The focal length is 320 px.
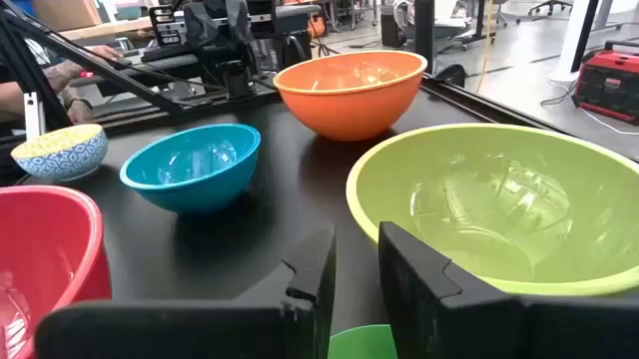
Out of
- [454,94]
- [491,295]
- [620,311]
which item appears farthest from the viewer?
[454,94]

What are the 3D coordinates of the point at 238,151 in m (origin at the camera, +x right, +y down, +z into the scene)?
(-0.107, -0.039, 0.421)

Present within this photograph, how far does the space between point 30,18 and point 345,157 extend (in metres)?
0.623

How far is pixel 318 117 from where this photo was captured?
44.6cm

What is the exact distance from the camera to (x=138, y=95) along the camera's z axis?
0.695 meters

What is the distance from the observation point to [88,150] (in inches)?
19.62

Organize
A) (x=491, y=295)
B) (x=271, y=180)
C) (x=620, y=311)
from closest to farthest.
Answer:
(x=620, y=311) < (x=491, y=295) < (x=271, y=180)

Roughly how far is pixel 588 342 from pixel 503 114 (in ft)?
1.732

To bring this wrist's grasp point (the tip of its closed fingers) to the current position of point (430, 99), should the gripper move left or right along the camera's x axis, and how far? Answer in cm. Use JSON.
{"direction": "right", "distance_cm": 19.8}

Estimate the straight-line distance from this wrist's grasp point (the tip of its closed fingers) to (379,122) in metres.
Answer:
0.364

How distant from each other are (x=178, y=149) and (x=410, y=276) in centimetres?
41.2

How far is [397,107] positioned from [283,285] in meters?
0.413

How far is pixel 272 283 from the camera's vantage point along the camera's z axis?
6.6cm

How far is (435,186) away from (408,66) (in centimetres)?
29.8

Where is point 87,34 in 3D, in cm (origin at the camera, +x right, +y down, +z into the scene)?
(-119.2, -75.0, 163.6)

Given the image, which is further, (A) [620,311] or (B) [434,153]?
(B) [434,153]

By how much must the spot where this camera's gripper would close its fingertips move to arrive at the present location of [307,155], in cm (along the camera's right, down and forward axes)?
(-3.1, -5.8, 38.1)

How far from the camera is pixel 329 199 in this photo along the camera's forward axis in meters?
0.383

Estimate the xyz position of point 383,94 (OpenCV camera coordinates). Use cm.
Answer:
(8.0, -11.0, 40.8)

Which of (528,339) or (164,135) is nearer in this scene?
(528,339)

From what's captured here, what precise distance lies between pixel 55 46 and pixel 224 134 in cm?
45.5

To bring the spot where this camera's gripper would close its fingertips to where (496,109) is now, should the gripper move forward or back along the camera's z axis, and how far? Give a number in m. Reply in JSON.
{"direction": "forward", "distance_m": 0.393}

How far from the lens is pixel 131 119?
72.1 cm

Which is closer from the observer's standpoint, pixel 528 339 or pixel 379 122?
pixel 528 339

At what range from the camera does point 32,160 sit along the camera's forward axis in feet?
1.513

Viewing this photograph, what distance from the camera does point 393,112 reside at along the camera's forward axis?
0.447m

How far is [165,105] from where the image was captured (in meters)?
0.712
